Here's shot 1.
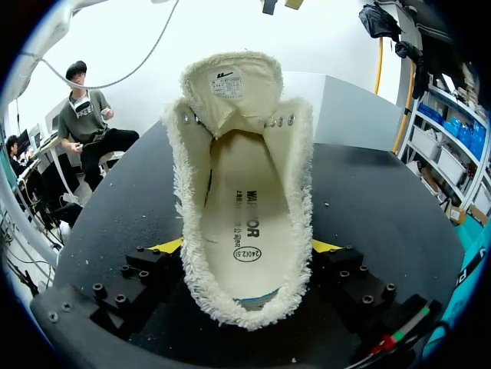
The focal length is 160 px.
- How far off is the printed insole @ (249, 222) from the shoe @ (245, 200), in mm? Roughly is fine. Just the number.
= 23
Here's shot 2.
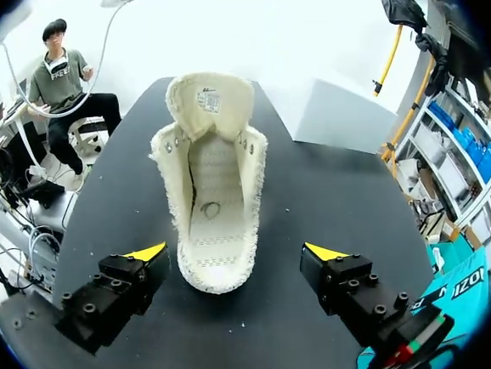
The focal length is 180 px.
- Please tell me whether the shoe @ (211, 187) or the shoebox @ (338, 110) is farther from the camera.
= shoebox
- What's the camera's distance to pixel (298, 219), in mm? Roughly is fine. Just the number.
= 232
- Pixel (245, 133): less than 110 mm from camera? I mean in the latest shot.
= nope
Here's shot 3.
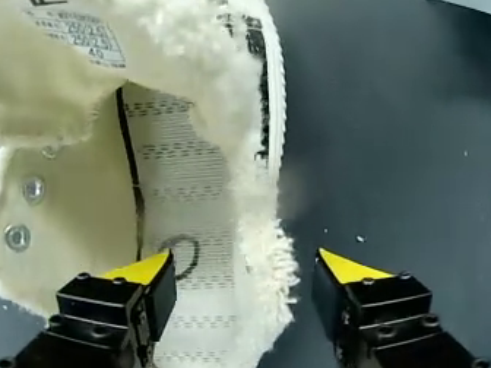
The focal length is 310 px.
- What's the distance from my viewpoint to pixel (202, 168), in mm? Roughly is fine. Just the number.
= 158
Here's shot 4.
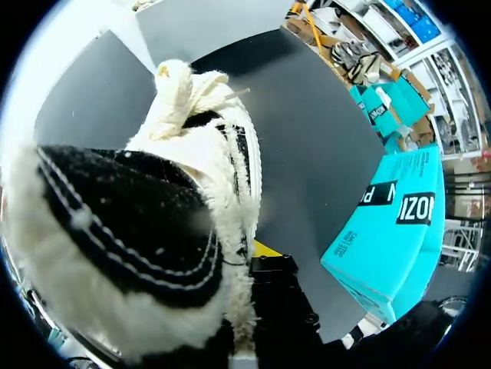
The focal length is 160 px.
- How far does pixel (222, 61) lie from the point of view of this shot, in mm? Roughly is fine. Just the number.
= 214
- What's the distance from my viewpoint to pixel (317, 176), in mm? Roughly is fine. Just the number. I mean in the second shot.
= 297
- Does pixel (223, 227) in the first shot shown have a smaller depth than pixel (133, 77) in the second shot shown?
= yep
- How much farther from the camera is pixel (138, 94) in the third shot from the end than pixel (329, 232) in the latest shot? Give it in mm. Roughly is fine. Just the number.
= 1046
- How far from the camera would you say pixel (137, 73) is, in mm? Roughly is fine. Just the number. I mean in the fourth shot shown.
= 185
